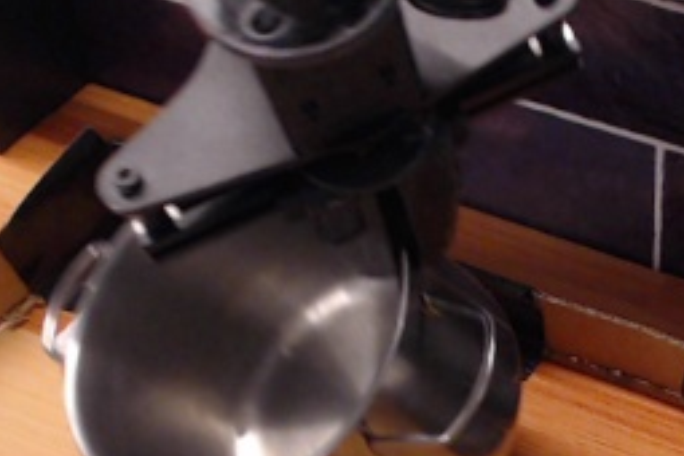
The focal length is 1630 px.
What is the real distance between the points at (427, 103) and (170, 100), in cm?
5.1
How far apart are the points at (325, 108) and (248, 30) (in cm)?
3.3
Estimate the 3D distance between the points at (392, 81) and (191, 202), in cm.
5.6
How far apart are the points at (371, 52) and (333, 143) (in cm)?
2.8
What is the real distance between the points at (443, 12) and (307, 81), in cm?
4.3
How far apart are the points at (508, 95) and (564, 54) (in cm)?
1.5
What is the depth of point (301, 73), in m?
0.295
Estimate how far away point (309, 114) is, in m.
0.308
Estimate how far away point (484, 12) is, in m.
0.328
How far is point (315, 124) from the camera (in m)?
0.312
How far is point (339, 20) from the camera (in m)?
0.277
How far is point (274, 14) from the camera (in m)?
0.278
